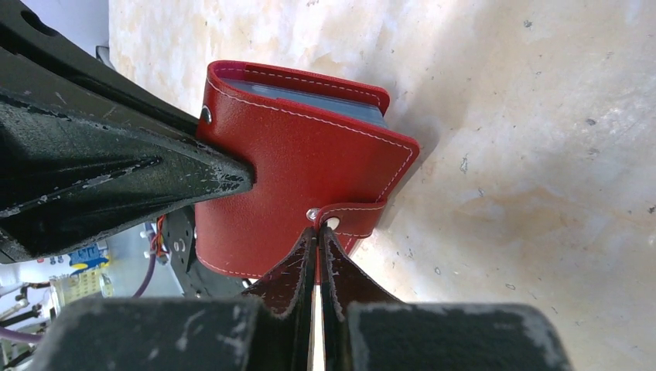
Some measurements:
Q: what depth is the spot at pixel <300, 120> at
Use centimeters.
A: 11.8 centimeters
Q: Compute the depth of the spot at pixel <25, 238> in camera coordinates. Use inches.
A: 4.3 inches
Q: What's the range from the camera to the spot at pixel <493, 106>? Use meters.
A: 0.115 meters
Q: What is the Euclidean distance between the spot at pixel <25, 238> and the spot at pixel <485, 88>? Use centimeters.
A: 16.4 centimeters
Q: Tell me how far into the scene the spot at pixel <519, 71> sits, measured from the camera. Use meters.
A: 0.108 meters
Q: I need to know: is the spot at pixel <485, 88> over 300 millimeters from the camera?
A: no
